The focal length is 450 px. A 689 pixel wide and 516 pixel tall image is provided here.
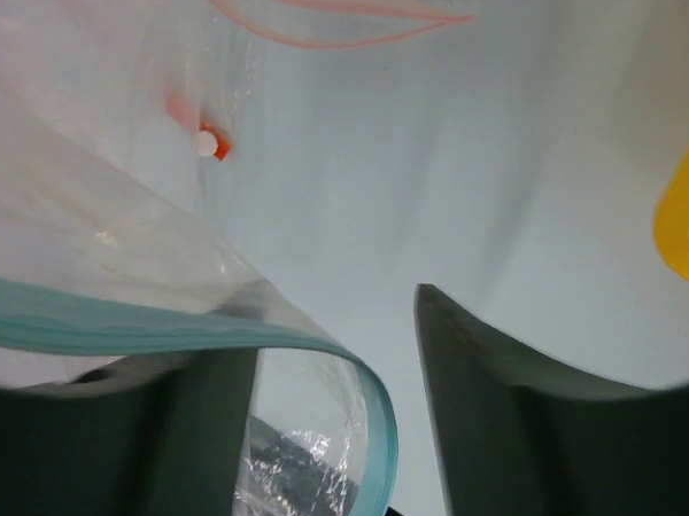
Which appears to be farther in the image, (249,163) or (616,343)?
(249,163)

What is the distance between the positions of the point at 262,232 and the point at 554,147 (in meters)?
0.18

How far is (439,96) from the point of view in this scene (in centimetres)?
20.8

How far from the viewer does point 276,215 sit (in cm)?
28.7

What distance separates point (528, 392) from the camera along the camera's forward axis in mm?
61

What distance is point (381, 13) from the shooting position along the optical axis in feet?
0.68

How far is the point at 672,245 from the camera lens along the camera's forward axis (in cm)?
13.9

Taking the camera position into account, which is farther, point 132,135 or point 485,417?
point 132,135

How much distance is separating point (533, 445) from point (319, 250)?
0.22 metres

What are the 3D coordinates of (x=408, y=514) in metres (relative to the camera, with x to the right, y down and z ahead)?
(0.047, 0.189, 0.327)

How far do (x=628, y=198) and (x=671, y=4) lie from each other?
0.232 ft

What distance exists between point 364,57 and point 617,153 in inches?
4.76

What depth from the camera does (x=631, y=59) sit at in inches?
6.60

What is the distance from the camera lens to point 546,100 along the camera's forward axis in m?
0.19

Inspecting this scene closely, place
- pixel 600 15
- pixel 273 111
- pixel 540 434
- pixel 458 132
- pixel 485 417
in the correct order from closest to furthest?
1. pixel 540 434
2. pixel 485 417
3. pixel 600 15
4. pixel 458 132
5. pixel 273 111

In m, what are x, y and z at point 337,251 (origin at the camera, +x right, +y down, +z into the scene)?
(-0.003, -0.003, 0.272)

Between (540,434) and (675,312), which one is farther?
(675,312)

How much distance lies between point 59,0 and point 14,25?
42 millimetres

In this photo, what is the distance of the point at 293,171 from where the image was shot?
267mm

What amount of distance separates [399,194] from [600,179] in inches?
3.64

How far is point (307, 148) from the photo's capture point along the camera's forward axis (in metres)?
0.26

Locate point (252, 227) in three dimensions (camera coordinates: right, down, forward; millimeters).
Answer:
(-61, -20, 302)

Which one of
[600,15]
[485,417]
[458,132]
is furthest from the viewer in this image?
[458,132]
